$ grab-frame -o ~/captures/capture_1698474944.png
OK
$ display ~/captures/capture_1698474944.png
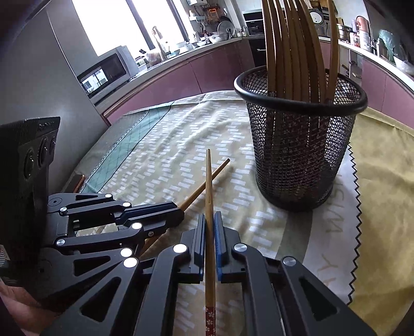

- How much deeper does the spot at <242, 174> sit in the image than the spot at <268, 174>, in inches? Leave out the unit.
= 1.9
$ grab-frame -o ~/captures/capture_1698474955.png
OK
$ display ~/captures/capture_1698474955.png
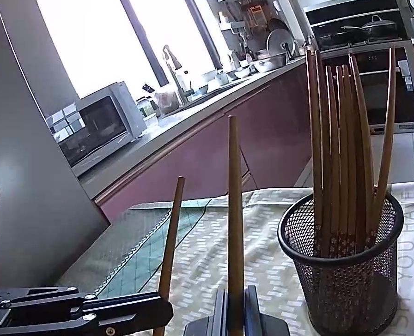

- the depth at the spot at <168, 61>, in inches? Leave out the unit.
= 61.6
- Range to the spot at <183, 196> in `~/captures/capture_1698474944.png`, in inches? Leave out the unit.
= 6.6
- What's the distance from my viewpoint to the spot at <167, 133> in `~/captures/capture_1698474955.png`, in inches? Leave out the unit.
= 39.6
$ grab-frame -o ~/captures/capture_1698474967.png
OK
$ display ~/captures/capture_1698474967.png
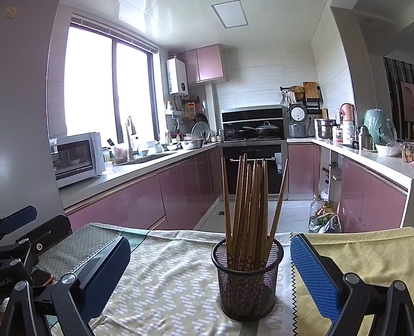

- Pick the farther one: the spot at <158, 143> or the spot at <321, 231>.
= spot at <158, 143>
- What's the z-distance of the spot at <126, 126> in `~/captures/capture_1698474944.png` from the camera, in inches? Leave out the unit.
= 15.0
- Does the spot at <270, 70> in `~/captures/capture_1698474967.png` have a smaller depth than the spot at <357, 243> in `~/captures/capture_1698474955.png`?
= No.
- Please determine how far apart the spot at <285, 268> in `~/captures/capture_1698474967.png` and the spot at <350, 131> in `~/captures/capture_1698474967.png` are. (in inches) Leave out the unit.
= 66.3
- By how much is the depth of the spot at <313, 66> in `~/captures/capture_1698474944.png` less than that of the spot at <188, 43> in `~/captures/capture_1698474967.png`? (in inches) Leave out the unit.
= 92.4
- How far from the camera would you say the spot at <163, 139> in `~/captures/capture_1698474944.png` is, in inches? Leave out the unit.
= 10.1
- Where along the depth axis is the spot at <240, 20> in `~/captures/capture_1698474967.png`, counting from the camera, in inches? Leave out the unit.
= 72.3
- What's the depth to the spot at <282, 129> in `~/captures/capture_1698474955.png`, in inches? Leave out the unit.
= 68.0
